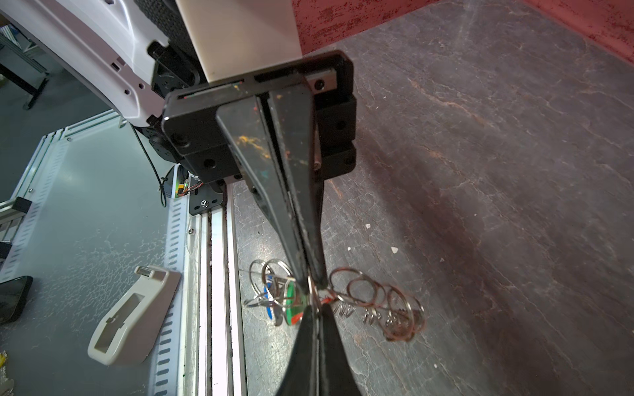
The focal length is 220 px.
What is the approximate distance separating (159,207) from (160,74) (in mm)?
314

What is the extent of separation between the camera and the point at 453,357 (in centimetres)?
25.6

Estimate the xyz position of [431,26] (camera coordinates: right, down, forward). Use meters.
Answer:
(0.269, -0.378, 0.519)

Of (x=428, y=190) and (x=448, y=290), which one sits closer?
(x=448, y=290)

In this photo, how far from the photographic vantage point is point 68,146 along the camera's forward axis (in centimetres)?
59.8

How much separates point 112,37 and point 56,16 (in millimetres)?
87

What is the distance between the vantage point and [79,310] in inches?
14.70

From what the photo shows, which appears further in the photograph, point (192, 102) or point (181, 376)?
point (181, 376)

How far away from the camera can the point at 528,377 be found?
23.8 cm

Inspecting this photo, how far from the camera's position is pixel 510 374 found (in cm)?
24.1

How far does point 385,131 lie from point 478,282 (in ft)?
0.852

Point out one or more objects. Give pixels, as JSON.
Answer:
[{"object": "keyring", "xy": [364, 291]}]

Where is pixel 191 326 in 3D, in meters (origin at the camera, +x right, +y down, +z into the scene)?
(-0.183, 0.175, 0.327)

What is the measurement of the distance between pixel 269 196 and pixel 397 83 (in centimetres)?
46.9

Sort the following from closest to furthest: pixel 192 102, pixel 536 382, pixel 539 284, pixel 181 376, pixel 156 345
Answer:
pixel 192 102, pixel 536 382, pixel 539 284, pixel 181 376, pixel 156 345

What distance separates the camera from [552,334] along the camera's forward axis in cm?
24.8

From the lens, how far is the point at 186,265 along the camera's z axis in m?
0.371

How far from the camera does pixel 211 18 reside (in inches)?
4.32
